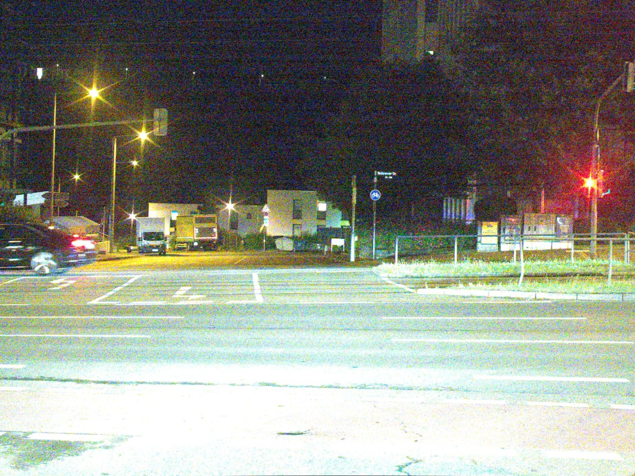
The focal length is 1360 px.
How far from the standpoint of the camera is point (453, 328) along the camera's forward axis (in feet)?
62.2

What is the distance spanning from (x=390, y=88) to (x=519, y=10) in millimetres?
8068

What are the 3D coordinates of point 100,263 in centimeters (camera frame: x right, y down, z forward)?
(-589, 68, 3687)

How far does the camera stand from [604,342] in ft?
55.6

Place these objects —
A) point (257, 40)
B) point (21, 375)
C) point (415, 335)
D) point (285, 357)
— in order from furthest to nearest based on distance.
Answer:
point (257, 40) > point (415, 335) > point (285, 357) > point (21, 375)

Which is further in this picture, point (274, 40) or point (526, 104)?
point (526, 104)

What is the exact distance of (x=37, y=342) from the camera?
16506mm

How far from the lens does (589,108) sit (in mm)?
51376

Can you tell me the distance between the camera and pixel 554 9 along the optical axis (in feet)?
170

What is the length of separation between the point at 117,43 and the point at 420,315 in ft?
44.9

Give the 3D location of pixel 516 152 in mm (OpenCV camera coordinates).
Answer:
(7987, -3400, 54335)

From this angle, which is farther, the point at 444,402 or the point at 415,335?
the point at 415,335

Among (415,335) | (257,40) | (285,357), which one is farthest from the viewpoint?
(257,40)

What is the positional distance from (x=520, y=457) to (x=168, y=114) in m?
44.8

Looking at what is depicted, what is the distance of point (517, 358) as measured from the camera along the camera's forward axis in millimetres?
15291

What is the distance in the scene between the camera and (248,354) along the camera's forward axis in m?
15.4

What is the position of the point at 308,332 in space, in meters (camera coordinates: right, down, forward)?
(-0.12, 1.26, 18.17)

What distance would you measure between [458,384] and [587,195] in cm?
3876

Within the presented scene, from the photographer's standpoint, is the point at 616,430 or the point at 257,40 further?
the point at 257,40

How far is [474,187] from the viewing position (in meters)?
59.3

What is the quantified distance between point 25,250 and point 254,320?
1836 cm

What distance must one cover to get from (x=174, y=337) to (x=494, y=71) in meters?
38.0

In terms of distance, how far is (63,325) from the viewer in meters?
19.1
